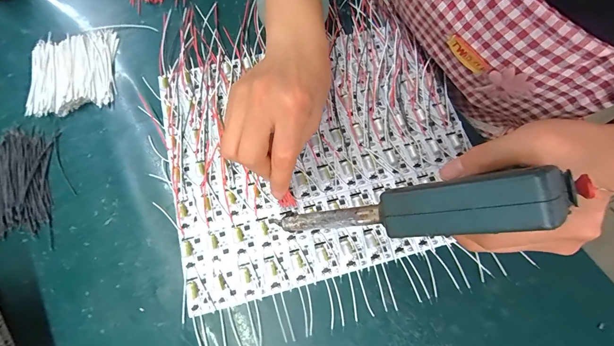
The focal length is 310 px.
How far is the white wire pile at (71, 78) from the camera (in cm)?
32.1
